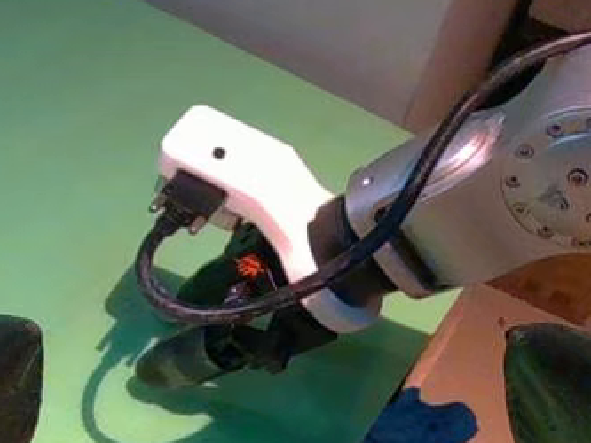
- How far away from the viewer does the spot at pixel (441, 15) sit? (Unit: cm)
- 58.3 centimeters
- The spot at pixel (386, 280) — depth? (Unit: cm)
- 28.8 centimeters
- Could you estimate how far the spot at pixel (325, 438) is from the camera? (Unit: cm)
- 34.9 centimeters
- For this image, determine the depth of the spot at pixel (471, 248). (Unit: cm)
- 26.2 centimeters
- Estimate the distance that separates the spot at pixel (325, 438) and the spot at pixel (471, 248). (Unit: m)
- 0.138 meters
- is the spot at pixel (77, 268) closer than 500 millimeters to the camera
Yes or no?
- Yes
